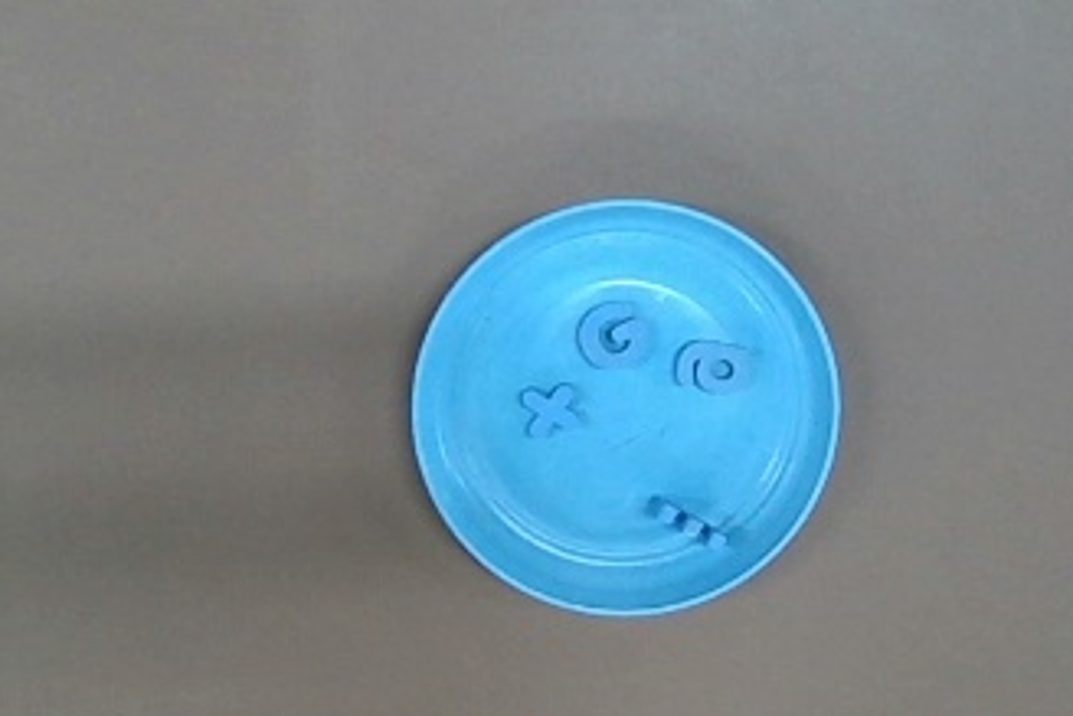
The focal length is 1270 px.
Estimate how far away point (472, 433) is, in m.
0.60
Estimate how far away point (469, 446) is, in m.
0.60
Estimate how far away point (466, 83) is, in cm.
58.6
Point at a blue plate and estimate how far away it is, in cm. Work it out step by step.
Pixel: (626, 393)
Edge pixels: (413, 407), (839, 407)
Span in pixels = 839 − 413 = 426 px
True span ≈ 19.7 cm
Distance = focal length × true span / span in pixels = 1270 × 19.7 / 426 = 58.7 cm
